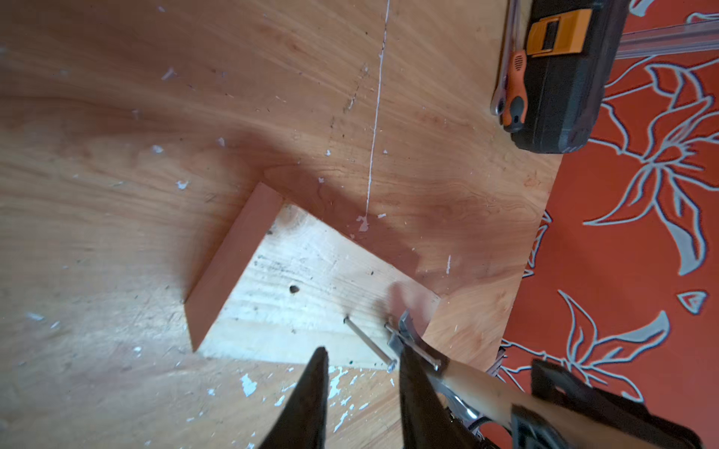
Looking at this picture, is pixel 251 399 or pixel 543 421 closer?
pixel 543 421

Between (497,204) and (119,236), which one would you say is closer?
(119,236)

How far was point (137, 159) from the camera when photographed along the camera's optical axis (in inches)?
4.48

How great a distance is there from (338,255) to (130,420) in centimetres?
14.4

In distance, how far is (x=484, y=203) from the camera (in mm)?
367

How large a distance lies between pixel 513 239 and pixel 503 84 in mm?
301

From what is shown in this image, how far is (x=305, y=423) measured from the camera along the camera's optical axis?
64mm

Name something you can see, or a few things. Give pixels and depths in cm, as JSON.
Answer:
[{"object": "pale wood block", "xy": [311, 296], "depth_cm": 14.6}, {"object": "nail", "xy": [370, 344], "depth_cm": 19.0}]

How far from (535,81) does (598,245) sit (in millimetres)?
481

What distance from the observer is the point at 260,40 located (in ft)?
0.435

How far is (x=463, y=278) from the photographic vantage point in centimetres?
39.0

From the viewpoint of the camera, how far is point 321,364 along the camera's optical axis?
8.4 cm

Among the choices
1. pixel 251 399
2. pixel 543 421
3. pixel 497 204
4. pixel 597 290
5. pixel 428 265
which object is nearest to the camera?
pixel 543 421

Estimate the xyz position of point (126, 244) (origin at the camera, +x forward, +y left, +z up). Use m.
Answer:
(0.119, 0.113, -0.012)

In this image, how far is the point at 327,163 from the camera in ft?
0.585

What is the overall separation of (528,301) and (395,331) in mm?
641

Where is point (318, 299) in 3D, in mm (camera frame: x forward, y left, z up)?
(150, 27, -46)

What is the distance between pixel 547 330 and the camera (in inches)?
25.51
